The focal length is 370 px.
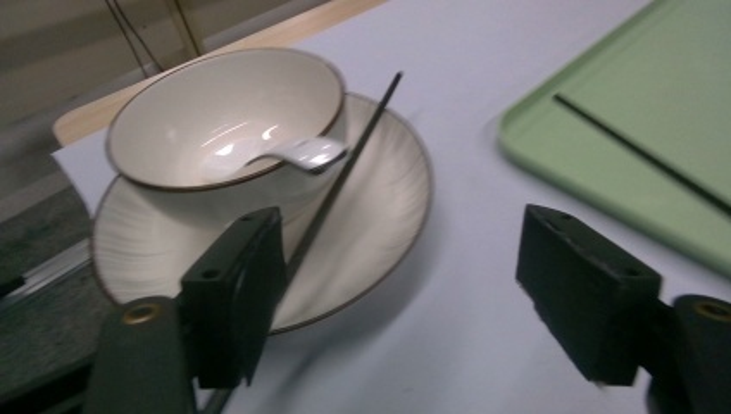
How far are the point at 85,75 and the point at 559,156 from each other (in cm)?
139.7

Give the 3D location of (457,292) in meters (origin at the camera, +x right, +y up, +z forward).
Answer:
(0.047, -0.043, 0.186)

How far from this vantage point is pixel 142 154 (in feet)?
0.608

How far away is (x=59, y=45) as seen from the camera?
108.2 centimetres

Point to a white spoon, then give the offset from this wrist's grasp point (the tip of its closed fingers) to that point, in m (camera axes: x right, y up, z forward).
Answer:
[302,154], offset (-0.033, 0.025, 0.023)

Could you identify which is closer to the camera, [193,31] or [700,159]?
[700,159]

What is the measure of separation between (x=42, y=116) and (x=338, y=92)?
1351 millimetres

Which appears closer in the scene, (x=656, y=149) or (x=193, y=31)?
(x=656, y=149)

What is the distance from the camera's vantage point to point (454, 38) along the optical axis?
36.0 centimetres

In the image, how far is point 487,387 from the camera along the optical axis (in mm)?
157

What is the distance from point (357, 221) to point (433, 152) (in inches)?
3.17

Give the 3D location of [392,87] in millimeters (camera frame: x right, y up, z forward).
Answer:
(23, 95, 298)

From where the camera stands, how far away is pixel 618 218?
0.210 meters

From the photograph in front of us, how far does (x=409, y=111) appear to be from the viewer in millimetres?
288

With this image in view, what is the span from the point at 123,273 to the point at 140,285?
0.011 metres

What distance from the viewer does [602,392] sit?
153mm

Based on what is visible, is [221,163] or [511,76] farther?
[511,76]

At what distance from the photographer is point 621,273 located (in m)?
0.066
